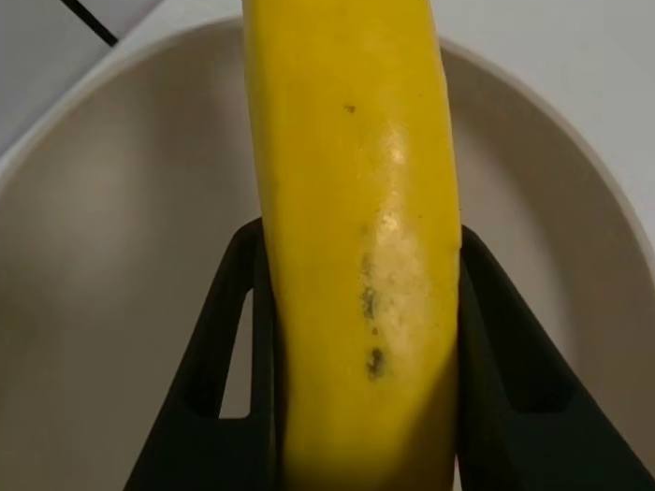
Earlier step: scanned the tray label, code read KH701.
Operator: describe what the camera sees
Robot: A black gripper is holding a yellow banana with a few dark spots over a round, pale bowl or plate on a light surface.
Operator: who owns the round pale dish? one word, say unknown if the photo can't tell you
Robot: unknown
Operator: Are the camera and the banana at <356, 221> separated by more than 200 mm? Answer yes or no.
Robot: No.
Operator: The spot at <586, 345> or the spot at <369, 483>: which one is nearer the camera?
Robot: The spot at <369, 483>.
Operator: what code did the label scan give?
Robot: KH701
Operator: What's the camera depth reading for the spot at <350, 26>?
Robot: Roughly 88 mm.
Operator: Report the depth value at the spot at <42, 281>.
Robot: Roughly 206 mm.
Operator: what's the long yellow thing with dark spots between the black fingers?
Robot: a banana
